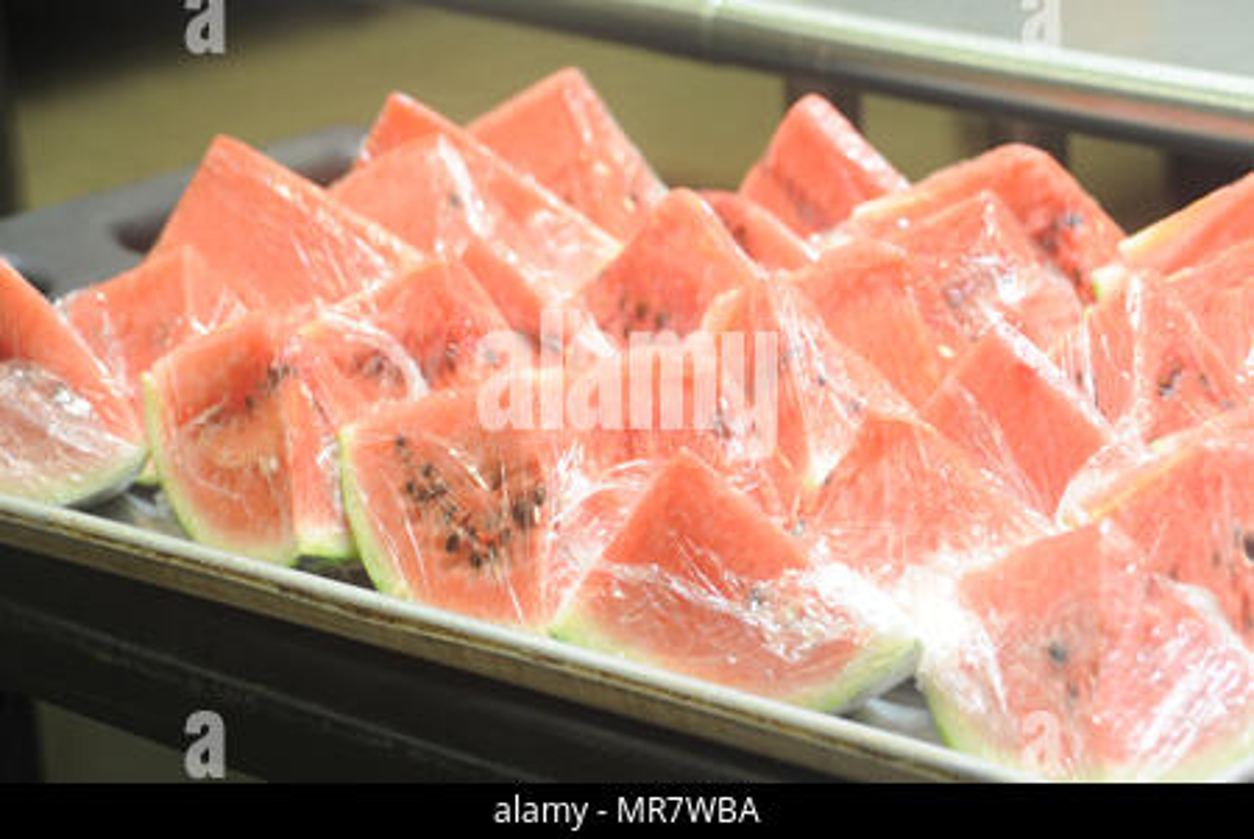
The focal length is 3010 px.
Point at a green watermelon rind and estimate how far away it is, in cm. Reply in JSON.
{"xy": [820, 698], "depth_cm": 117.8}
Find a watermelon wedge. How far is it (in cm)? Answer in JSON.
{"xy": [734, 600], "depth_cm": 121.2}
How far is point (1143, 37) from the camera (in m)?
1.59
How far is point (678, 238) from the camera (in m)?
1.46
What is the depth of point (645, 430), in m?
1.31
